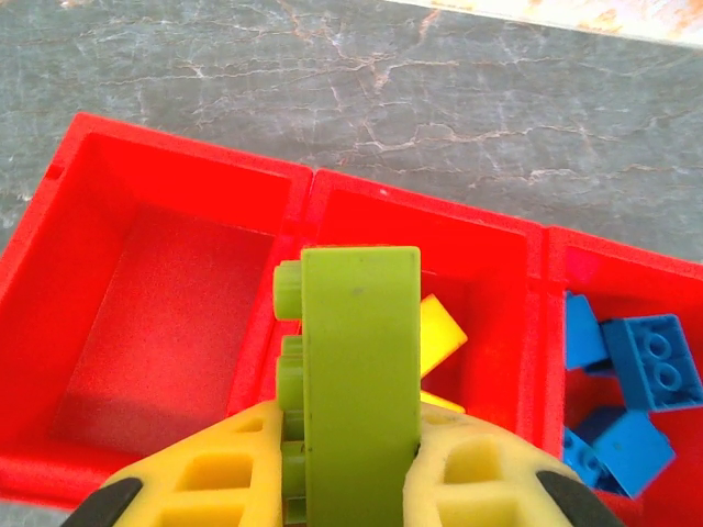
The distance separating the green brick at [360, 362] and the tray at [187, 148] is roughly 6.9 inches.
The distance from the camera to the green brick at [360, 362] is 3.0 inches.
From the look of it, the tray at [187, 148] is 8.3 inches from the camera.
Between the spot at [387, 118] and the spot at [390, 136], the distance is 0.7 inches.
The estimated depth of the spot at [390, 136] from the camera is 12.6 inches.
The distance between the lens and the spot at [529, 406] is 7.4 inches.
From the lens, the spot at [227, 325] is about 10.3 inches away.
The spot at [82, 135] sits 8.1 inches from the camera.
